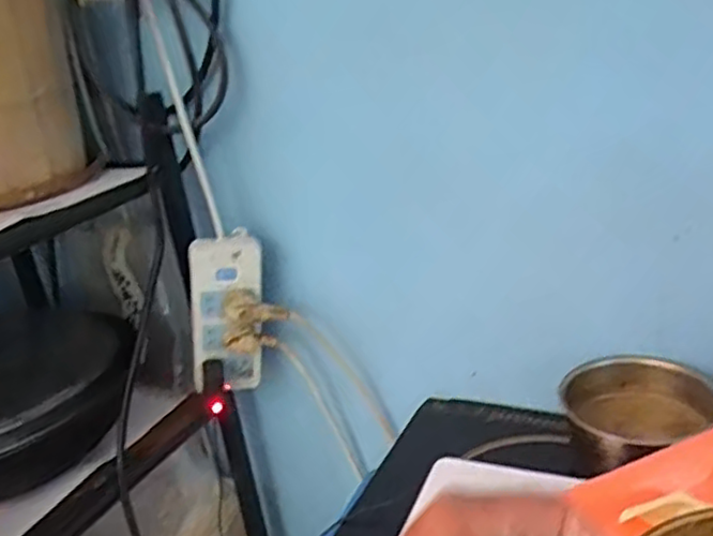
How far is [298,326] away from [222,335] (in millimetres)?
86

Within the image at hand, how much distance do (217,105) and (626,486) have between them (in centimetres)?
52.4

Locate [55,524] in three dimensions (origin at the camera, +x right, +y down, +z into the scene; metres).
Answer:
(-0.291, 0.248, 0.682)

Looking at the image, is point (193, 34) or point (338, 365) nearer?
point (193, 34)

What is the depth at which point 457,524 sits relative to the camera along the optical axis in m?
0.265

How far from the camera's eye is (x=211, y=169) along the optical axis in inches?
30.48

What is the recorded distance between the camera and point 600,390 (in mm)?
681

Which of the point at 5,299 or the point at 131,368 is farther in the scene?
the point at 5,299

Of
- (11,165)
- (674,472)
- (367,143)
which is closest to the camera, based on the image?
(674,472)

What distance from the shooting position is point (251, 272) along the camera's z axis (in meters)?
0.771

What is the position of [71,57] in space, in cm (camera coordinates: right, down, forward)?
(-29.2, -21.5, 72.4)

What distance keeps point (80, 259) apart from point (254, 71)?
381mm

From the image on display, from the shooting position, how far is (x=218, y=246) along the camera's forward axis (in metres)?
0.754

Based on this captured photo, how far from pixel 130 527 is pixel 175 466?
0.429 ft

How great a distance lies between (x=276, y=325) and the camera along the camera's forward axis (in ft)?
2.621

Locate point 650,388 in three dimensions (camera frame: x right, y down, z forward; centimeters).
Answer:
(27.5, 11.3, 66.0)

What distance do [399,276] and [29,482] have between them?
45.0 centimetres

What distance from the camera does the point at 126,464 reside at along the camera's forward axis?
29.62 inches

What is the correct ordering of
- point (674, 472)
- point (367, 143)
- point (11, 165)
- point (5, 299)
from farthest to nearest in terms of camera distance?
point (5, 299), point (367, 143), point (11, 165), point (674, 472)

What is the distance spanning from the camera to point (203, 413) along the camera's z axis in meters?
0.781

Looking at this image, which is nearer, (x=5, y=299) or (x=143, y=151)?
(x=143, y=151)

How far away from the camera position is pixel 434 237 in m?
0.818

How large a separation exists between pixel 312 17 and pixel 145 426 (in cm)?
48.7
